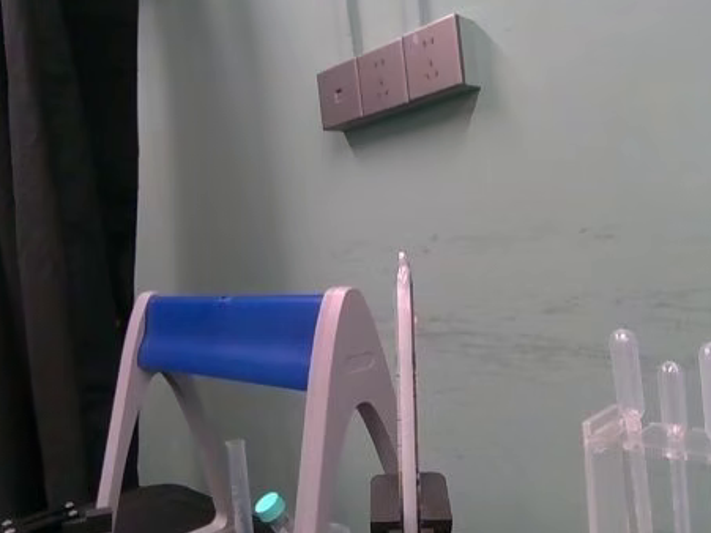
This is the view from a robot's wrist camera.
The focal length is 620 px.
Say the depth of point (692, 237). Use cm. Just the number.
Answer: 60.6
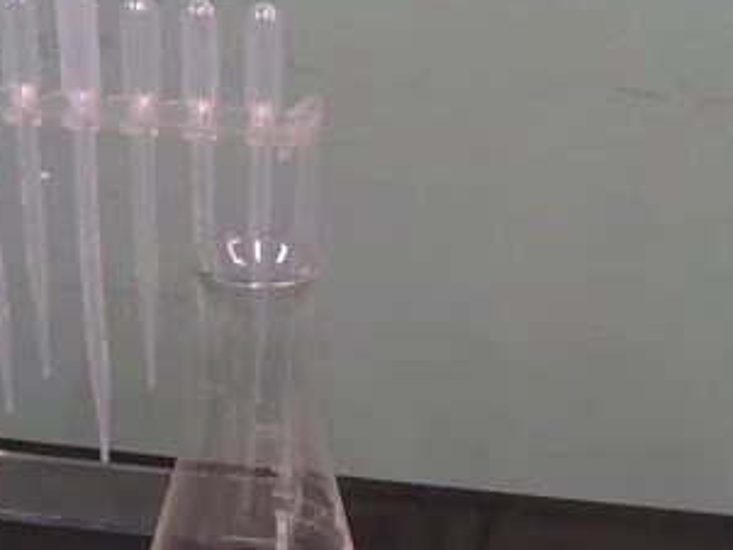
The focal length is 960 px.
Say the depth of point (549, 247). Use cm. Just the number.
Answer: 67.6
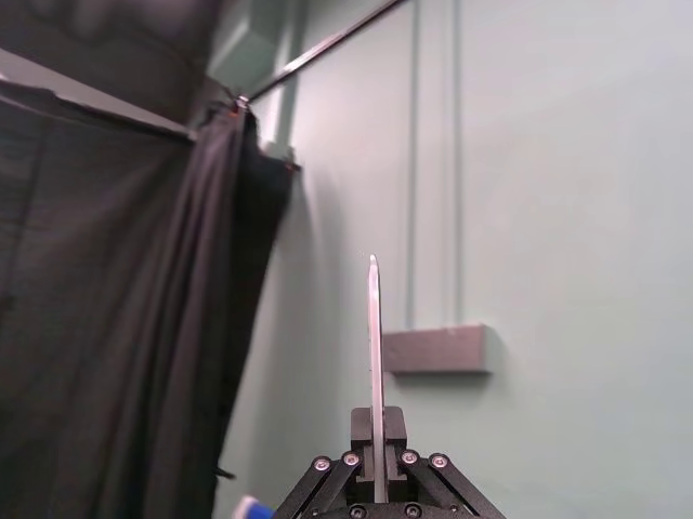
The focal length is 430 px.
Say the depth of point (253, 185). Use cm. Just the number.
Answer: 140.0
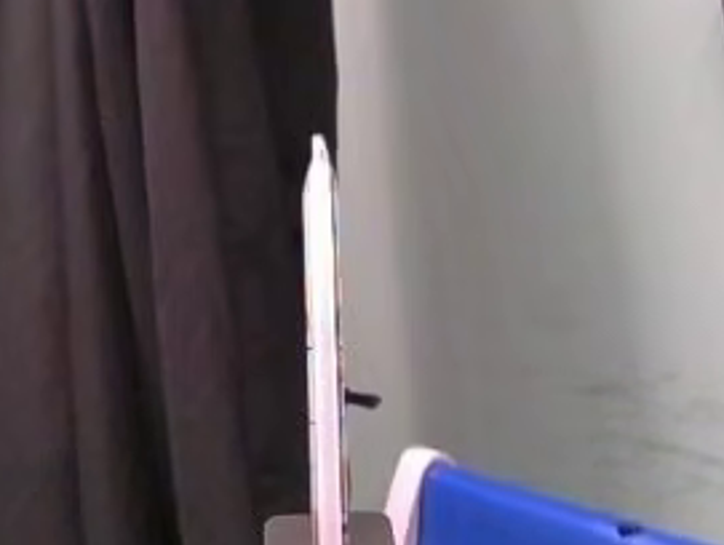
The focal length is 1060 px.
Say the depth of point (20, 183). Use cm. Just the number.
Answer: 106.1
